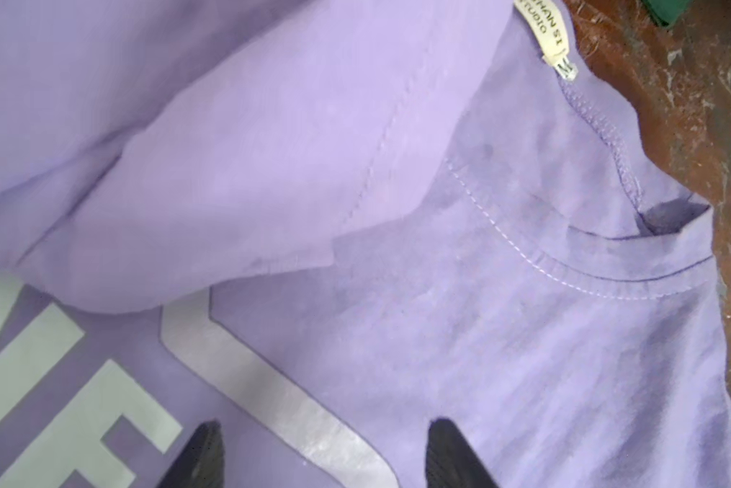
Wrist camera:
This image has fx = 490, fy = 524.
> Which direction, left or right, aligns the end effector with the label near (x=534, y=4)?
Right.
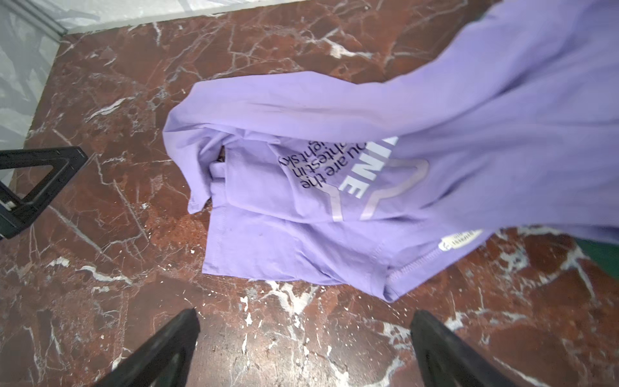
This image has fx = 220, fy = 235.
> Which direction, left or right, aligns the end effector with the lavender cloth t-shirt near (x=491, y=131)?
Right.
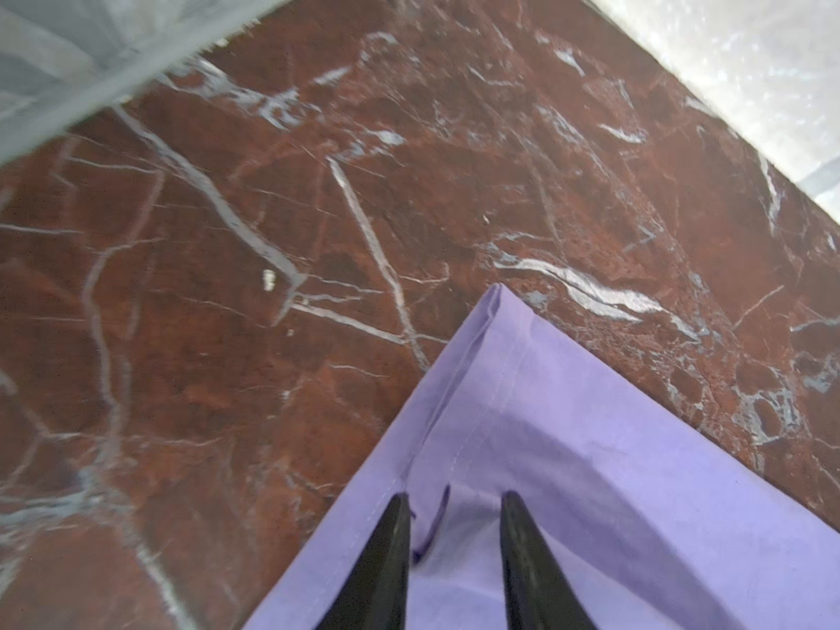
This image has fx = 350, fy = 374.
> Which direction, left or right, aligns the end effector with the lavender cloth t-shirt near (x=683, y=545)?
Right.
